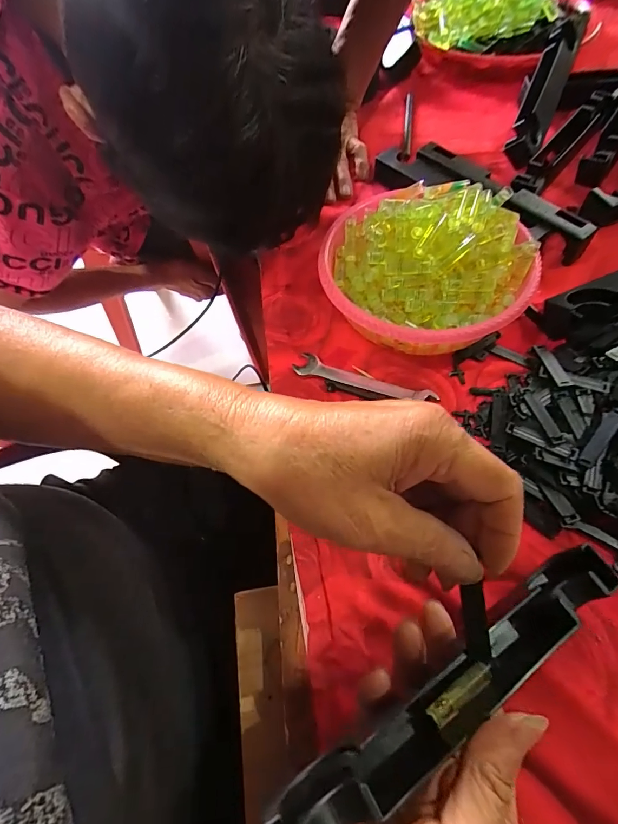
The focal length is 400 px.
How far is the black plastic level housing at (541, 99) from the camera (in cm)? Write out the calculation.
Endpoints: (575, 10), (514, 168)
True span ≈ 19.3 cm
Span in pixels = √((575 − 514)² + (168 − 10)²) = 169 px
Depth = focal length × true span ÷ span in pixels = 400 × 19.3 ÷ 169 = 45.7 cm
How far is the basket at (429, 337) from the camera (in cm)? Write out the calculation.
Endpoints: (332, 223), (512, 321)
True span ≈ 17.2 cm
Span in pixels = √((512 − 332)² + (321 − 223)²) = 205 px
Depth = focal length × true span ÷ span in pixels = 400 × 17.2 ÷ 205 = 33.6 cm
